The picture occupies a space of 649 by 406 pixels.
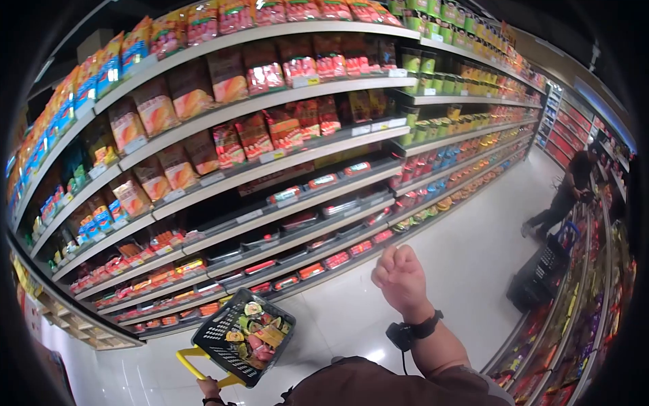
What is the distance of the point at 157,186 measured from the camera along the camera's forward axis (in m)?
0.594

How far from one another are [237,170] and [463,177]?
1880 millimetres

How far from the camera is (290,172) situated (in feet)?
3.222

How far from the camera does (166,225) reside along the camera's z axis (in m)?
0.711

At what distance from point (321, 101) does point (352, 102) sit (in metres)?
0.173

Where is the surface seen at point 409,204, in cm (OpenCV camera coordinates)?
(61.4, 0.9, 143.5)

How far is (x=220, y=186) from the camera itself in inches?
26.14

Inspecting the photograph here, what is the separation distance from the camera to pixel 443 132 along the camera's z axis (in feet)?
3.599

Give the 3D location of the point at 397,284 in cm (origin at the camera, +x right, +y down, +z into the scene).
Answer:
(11.6, 12.8, 30.0)

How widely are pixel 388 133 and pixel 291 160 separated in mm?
450

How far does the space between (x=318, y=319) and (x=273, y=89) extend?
4.541 ft

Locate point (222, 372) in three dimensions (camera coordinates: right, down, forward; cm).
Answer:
(-42.2, 69.8, 57.6)

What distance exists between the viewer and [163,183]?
60.8 cm

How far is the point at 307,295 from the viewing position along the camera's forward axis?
55.35 inches

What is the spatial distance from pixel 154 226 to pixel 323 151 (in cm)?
79.2

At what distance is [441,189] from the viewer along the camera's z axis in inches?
61.65

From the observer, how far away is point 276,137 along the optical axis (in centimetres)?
71.3
